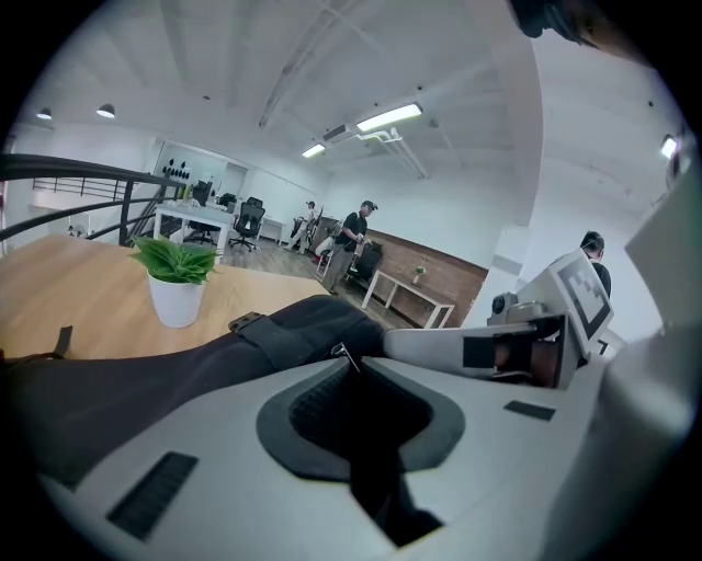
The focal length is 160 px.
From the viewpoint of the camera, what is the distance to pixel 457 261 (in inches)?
93.77

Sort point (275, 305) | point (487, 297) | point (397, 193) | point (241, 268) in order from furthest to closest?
1. point (397, 193)
2. point (487, 297)
3. point (241, 268)
4. point (275, 305)

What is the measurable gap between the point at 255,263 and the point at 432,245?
320.1cm

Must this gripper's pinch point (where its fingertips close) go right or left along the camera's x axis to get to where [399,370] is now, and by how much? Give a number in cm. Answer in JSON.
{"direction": "right", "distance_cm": 1.8}

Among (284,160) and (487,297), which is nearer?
(487,297)

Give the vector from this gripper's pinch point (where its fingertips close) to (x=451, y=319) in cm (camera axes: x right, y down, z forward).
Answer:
(157.7, 61.2, 223.8)

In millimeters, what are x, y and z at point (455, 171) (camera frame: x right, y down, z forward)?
(1908, -1954, 2416)

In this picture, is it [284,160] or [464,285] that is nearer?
[464,285]

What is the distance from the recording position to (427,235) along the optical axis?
2.80 meters

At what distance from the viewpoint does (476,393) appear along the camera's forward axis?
48 mm

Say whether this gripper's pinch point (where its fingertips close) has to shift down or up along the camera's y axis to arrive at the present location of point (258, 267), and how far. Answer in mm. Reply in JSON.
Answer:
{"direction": "up", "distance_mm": 223}

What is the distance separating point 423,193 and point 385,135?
134.1 cm

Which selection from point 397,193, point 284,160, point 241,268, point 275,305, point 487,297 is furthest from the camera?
point 284,160

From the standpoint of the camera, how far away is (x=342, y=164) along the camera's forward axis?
14.929ft

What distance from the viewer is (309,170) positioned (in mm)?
4883

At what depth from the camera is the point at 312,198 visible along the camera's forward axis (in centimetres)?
529.4

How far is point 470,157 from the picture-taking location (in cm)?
205.3

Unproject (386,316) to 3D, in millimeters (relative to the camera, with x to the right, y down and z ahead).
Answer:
(625, 687, 2858)

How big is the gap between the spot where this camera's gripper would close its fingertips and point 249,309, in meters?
0.36

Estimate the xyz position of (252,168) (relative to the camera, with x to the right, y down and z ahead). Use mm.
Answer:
(-3019, -3362, 4051)

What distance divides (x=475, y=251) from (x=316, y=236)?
435.8cm

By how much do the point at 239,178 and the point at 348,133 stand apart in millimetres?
3919

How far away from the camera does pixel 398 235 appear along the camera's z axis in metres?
3.25

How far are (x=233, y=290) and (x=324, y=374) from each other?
0.45 metres

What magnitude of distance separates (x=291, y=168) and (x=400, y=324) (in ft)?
18.17

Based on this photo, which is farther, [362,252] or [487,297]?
[362,252]

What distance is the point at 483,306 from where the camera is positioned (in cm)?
190.7
